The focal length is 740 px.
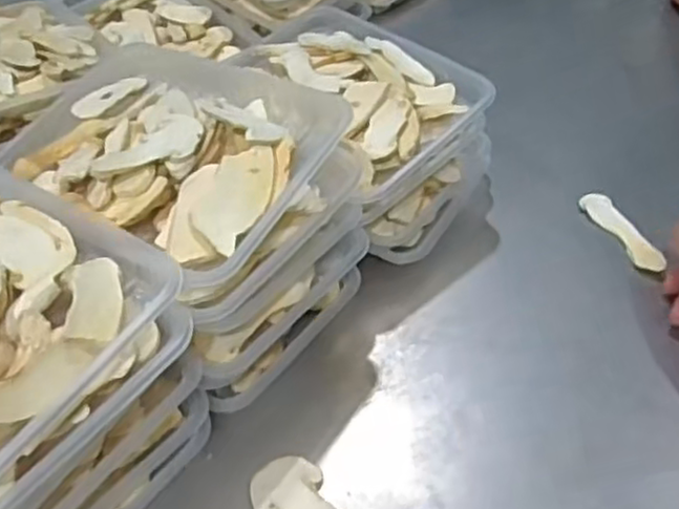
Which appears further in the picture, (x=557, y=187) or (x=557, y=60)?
(x=557, y=60)

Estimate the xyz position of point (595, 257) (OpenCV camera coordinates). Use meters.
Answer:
(0.179, 0.002, 0.517)

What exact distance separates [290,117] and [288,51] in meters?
0.13

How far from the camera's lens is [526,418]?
0.44 metres

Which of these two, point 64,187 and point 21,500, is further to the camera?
point 64,187

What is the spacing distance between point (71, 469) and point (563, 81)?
1.799 ft

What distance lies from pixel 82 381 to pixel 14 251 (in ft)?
0.28

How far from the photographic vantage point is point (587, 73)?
0.69 m

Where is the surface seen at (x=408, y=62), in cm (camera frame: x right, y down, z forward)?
(5.0, -13.8, 52.9)

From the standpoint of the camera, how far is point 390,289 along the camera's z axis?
50.6cm

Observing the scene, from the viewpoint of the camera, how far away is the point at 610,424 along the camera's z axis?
0.43 meters

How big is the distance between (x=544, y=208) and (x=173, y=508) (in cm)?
33.0

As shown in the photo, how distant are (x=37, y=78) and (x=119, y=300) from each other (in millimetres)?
271

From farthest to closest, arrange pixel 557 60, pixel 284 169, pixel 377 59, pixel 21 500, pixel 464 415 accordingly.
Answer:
pixel 557 60, pixel 377 59, pixel 464 415, pixel 284 169, pixel 21 500

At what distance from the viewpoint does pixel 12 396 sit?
301 millimetres

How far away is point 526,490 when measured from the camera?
404 mm

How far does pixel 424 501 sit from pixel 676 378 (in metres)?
0.18

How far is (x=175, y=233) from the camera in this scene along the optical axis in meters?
0.37

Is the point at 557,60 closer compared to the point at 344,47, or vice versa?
the point at 344,47

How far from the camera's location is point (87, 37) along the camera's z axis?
1.920ft

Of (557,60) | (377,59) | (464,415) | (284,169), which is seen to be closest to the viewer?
(284,169)

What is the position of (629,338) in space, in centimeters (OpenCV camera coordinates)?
(18.5, 5.4, 47.3)

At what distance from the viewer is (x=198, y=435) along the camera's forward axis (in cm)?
42.2
